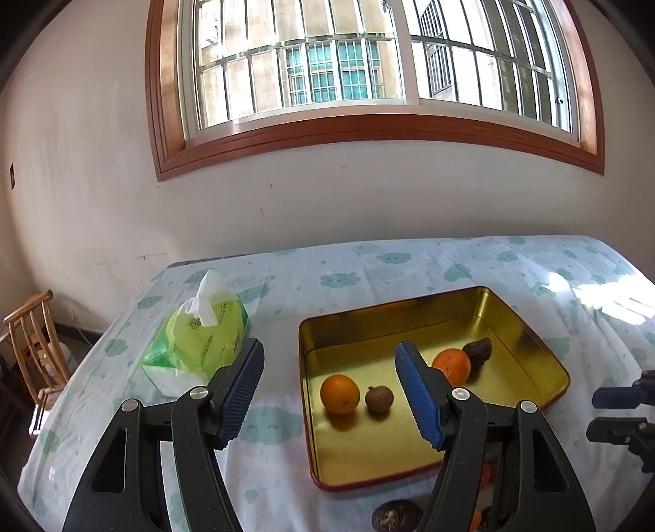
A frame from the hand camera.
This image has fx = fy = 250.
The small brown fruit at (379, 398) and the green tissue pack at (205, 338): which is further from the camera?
The green tissue pack, it's more distant.
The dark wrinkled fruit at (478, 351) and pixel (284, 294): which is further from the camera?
Pixel (284, 294), it's more distant.
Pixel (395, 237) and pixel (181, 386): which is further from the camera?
Pixel (395, 237), it's more distant.
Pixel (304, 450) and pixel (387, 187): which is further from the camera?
Pixel (387, 187), it's more distant.
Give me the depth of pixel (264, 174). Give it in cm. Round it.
60 cm from the camera.
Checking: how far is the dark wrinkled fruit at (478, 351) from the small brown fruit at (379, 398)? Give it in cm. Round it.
roughly 11 cm
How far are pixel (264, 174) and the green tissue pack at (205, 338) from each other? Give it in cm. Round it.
About 49 cm apart.
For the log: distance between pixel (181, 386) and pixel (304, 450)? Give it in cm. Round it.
Around 14 cm.
